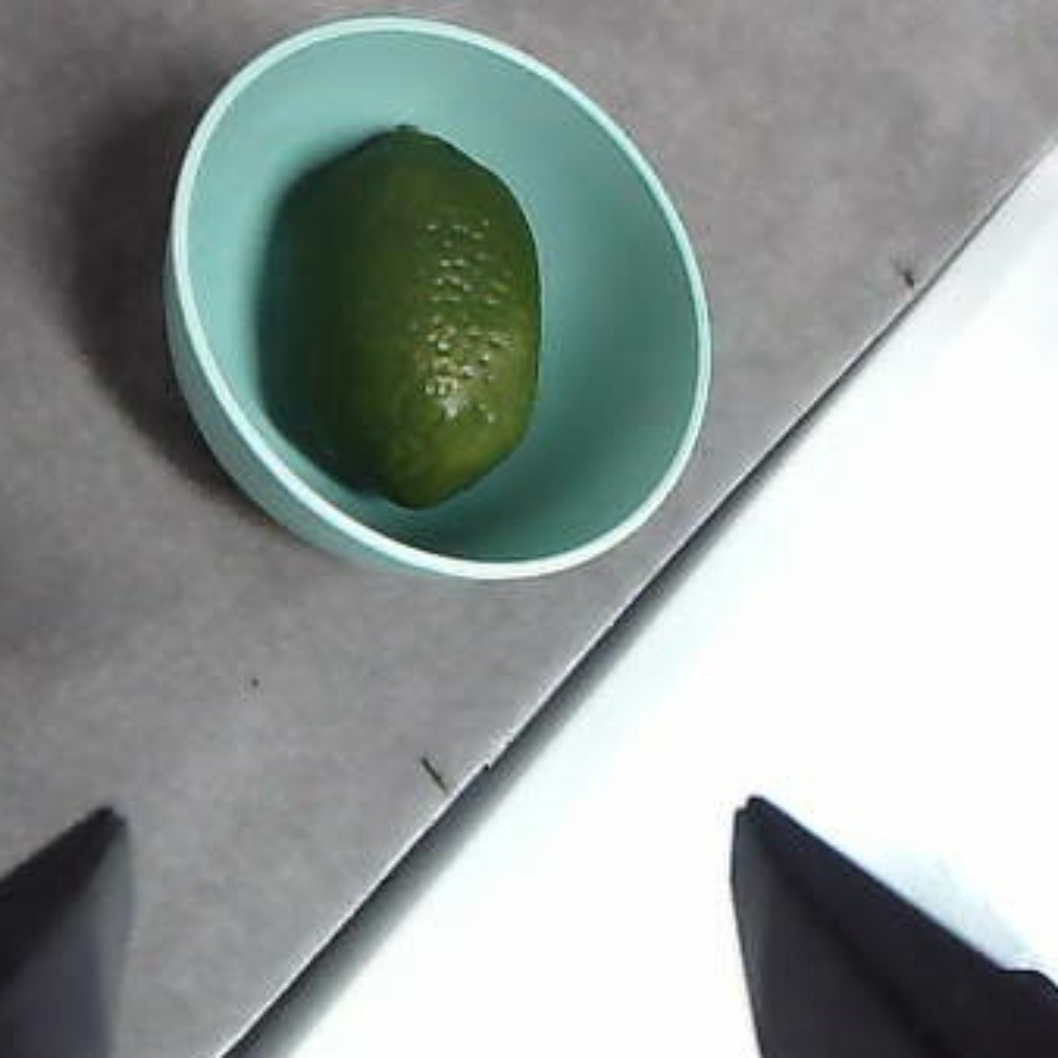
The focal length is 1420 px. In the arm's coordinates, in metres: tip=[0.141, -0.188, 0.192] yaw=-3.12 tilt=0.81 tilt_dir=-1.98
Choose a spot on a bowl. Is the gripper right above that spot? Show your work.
Bowl: pixel (624, 336)
Where the gripper would land: (81, 957)
Gap right in the image ≈ 0.105 m
Gap up in the image ≈ 0.137 m
Image right, in the arm's axes = (cos(yaw), sin(yaw)) = (cos(-3.12), sin(-3.12)) = (-1.000, -0.022)
Image up, in the arm's axes = (-sin(yaw), cos(yaw)) = (0.022, -1.000)
Move = gap right × image right + gap up × image up = 0.105 × (-1.000, -0.022) + 0.137 × (0.022, -1.000) = (-0.102, -0.139) m
Goal = tip + move = (0.141, -0.188) + (-0.102, -0.139) = (0.039, -0.327) m
Distance to move = √((-0.102)² + (-0.139)²) = 0.172 m
Lined up (within 0.02 m)? 0.172 ≥ 0.02, so no
